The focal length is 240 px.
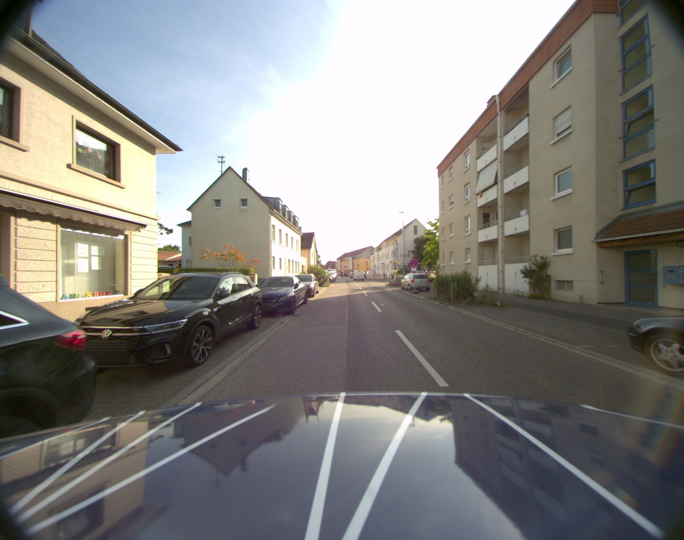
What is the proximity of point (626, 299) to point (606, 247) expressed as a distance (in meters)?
2.30

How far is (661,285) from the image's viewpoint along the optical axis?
335 inches

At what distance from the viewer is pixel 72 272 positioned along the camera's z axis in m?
7.42

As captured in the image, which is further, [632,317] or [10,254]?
[632,317]

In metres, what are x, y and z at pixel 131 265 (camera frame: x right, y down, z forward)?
(-7.81, -0.26, 8.83)

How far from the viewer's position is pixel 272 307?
26.9ft

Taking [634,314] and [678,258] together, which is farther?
[634,314]

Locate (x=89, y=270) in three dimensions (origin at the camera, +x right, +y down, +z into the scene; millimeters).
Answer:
(-8316, -85, 7862)

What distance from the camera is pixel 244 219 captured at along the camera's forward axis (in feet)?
78.9

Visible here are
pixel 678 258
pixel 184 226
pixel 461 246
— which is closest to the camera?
pixel 678 258

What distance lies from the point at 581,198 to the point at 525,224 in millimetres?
3361

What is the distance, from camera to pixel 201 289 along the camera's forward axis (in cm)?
493

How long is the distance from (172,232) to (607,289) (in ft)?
100

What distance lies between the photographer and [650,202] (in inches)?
390

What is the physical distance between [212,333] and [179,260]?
37.3 m

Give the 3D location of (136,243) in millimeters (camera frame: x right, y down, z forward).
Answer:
(-7794, -1092, 9033)

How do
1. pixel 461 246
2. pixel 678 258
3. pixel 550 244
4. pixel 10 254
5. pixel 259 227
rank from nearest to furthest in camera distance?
pixel 10 254 → pixel 678 258 → pixel 550 244 → pixel 461 246 → pixel 259 227

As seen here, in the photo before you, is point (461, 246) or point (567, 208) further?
point (461, 246)

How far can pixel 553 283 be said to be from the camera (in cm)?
1189

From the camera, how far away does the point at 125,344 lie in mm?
3295

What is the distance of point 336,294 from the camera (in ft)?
57.9

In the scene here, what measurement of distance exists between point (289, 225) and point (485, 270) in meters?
22.6

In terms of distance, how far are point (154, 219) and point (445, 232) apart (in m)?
24.0
